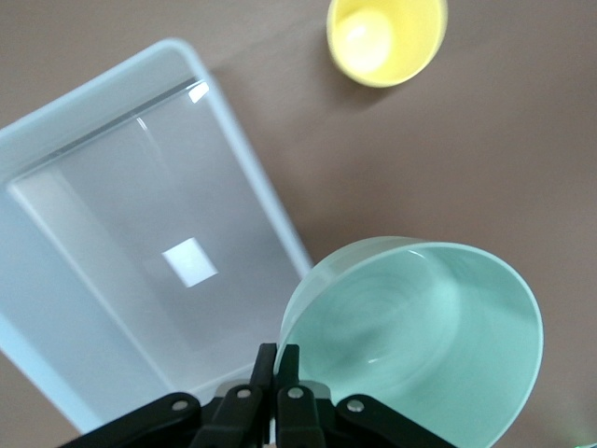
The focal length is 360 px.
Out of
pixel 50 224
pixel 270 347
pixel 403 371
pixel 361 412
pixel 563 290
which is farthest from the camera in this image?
pixel 563 290

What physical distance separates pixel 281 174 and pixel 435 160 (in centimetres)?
15.0

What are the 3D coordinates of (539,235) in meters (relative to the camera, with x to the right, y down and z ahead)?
(0.254, 0.008, 0.383)

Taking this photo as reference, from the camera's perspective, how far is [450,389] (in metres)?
0.17

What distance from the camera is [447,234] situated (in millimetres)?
377

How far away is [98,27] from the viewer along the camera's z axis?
0.980 feet

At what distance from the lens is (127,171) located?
13.30 inches

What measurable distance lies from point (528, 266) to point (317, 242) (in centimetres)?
23.6

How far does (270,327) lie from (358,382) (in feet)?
0.73

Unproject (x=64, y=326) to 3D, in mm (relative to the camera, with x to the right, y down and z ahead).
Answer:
(-222, 92, 336)

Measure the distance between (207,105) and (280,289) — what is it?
0.650 ft

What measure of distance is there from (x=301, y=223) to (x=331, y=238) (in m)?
0.04

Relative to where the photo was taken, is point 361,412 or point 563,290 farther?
point 563,290

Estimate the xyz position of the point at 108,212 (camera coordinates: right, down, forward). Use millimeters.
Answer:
(-188, -15, 350)

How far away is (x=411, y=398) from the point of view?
0.18 m

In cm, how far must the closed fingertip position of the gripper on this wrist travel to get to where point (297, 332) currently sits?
2.3

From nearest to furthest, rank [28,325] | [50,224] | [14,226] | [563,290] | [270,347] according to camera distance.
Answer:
[270,347] < [28,325] < [14,226] < [50,224] < [563,290]

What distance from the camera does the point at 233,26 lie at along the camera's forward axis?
0.996 feet

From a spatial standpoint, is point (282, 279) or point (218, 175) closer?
point (218, 175)

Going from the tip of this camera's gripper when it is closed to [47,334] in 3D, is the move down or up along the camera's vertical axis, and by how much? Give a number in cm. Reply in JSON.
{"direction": "down", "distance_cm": 3.2}

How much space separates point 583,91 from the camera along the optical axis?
13.22 inches

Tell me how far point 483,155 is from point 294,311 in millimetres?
289

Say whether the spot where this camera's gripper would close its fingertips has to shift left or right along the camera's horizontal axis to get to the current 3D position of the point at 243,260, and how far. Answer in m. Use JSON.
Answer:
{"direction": "left", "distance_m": 0.049}

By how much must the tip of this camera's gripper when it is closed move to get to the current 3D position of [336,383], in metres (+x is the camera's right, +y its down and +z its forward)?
(0.029, 0.020, 0.026)

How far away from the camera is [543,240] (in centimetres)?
38.5

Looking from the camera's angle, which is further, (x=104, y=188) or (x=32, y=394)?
(x=32, y=394)

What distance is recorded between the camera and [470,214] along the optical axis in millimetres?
371
